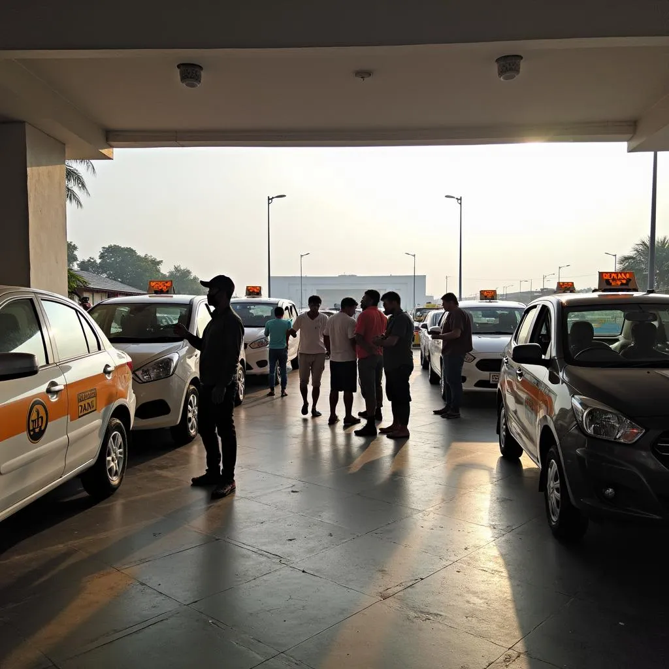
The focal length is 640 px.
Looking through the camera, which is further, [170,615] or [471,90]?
[471,90]

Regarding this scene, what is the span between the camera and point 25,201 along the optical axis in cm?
813

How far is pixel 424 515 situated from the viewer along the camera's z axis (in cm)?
507

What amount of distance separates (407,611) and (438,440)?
4610mm

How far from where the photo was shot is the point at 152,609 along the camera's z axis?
11.4 ft

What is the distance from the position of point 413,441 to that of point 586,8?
4.95 meters

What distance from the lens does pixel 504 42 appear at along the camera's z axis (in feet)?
18.7

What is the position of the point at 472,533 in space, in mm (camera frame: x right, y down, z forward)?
(1011, 1462, 4676)

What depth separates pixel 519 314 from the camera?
12195 mm

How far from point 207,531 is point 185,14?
4564 mm

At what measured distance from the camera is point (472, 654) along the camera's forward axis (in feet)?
10.0

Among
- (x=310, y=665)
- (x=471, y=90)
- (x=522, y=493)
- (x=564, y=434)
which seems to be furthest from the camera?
(x=471, y=90)

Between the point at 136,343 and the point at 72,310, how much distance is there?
8.28 ft

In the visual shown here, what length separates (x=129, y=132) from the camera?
9.81 m

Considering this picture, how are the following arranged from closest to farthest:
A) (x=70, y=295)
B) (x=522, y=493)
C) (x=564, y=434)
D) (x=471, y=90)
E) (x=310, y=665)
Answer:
1. (x=310, y=665)
2. (x=564, y=434)
3. (x=522, y=493)
4. (x=471, y=90)
5. (x=70, y=295)

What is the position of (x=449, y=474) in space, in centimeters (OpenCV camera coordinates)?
(114, 139, 631)

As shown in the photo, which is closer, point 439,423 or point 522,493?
point 522,493

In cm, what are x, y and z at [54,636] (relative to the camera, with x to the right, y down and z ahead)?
(-141, 153, 321)

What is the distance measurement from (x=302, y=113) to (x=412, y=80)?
6.31 feet

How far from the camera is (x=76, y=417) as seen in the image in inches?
185

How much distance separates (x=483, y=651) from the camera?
3.07 m

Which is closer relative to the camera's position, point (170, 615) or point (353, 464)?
point (170, 615)

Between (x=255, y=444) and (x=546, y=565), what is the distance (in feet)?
14.3
